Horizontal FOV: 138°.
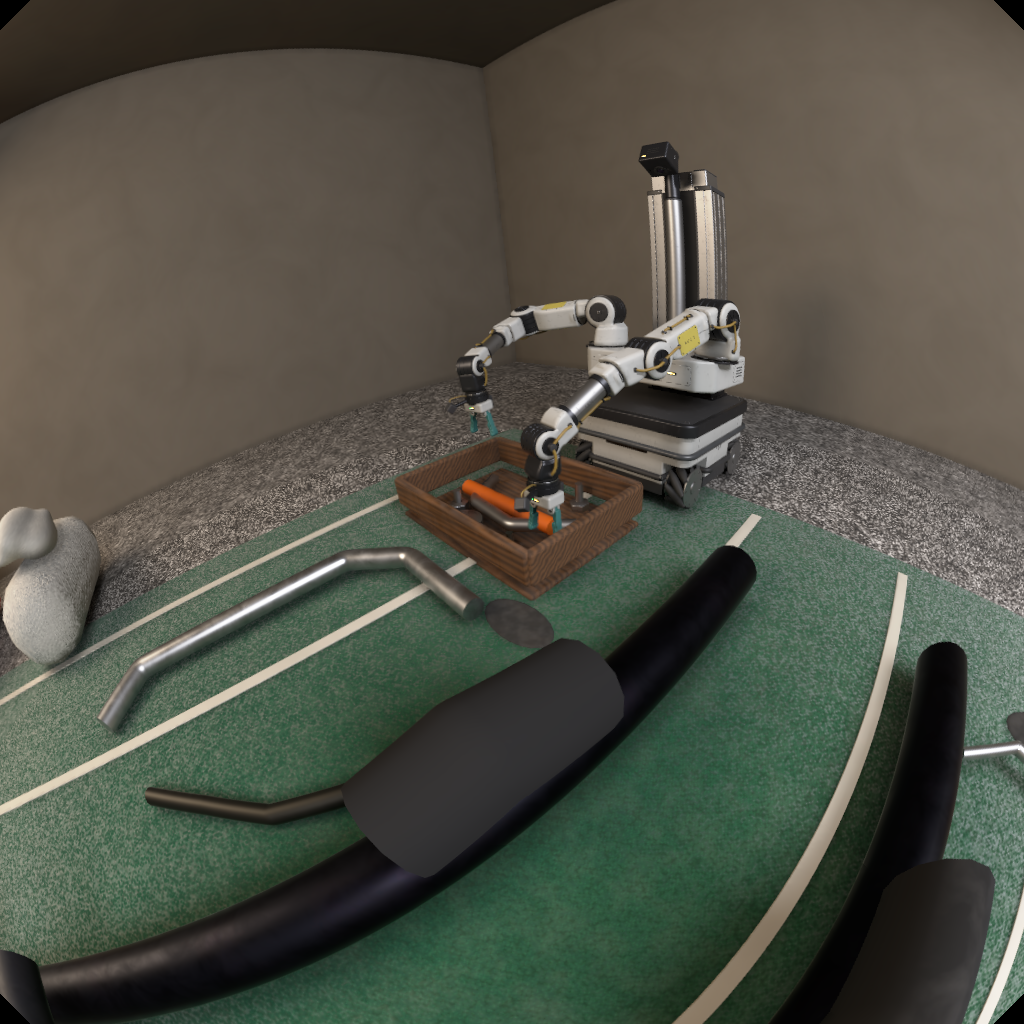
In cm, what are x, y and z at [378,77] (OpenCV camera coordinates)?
(-88.3, -287.5, 163.6)

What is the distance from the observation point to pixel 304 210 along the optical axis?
1835mm

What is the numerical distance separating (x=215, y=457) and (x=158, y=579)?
4.087 feet

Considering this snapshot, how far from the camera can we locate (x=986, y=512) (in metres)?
0.838

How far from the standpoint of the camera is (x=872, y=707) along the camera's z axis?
472 millimetres

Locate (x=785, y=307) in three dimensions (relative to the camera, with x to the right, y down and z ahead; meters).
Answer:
(1.336, -0.999, 1.602)

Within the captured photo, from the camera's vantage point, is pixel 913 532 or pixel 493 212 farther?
pixel 493 212

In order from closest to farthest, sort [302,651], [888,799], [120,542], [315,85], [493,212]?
1. [888,799]
2. [302,651]
3. [120,542]
4. [315,85]
5. [493,212]

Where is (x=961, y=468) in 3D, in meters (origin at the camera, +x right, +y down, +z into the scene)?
(2.013, -0.195, 1.118)

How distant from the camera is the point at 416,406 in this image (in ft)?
7.767

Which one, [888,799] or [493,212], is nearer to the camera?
[888,799]

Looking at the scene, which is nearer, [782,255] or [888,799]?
[888,799]

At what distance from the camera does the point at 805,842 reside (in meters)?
0.340

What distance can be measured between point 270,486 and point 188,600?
76.6 cm

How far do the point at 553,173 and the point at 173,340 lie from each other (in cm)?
254.0

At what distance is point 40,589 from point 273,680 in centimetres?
81.8

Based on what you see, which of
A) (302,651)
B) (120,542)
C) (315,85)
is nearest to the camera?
(302,651)

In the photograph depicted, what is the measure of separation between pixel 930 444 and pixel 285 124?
382.6 centimetres

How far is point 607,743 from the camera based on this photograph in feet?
1.555

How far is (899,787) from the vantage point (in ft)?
0.961

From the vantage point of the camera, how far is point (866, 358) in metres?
1.385

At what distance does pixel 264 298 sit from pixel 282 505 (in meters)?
1.406

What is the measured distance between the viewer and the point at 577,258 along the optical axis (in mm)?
2403
